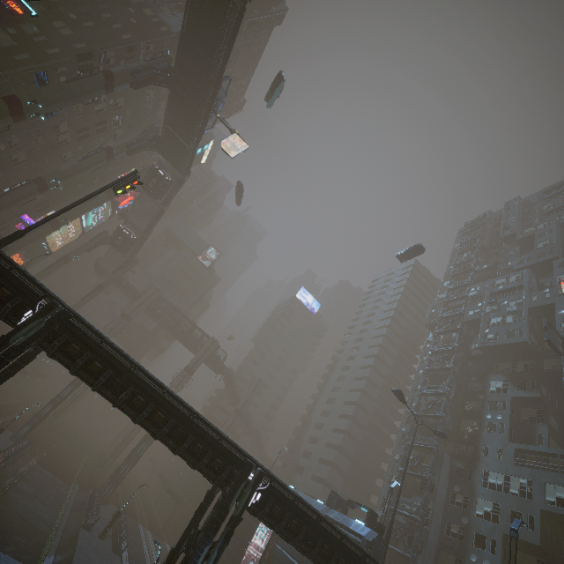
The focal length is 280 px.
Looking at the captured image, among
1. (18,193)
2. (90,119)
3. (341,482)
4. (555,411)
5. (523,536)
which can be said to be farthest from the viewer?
(341,482)

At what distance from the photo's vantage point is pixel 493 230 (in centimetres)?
6475

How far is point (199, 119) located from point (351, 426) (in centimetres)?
5664

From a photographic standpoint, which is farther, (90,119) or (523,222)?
(523,222)

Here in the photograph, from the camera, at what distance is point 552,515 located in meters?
26.2

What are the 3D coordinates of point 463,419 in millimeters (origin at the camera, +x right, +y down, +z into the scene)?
(24544, 18691, 38219)

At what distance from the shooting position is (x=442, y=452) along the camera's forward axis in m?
35.4

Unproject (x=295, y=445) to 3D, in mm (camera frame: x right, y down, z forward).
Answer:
(2964, 35470, 61188)

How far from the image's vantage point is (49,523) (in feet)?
92.4

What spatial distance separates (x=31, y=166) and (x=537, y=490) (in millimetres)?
68500

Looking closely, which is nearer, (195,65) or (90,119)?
(195,65)

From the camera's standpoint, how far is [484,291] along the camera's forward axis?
159ft

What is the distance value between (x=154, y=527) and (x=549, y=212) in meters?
90.9

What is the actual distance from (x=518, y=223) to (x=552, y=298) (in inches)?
1083

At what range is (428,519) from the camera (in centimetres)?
3145

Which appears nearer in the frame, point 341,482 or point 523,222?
point 341,482

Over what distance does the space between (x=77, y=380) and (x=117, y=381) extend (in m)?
35.7

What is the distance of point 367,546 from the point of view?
21969 mm

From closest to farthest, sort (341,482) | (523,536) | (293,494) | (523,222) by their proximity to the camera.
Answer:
(293,494)
(523,536)
(341,482)
(523,222)

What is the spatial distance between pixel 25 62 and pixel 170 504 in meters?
66.9

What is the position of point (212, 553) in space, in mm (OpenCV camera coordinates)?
(-3452, 13565, 14070)

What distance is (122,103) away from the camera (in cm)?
4222

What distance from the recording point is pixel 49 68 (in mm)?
28578
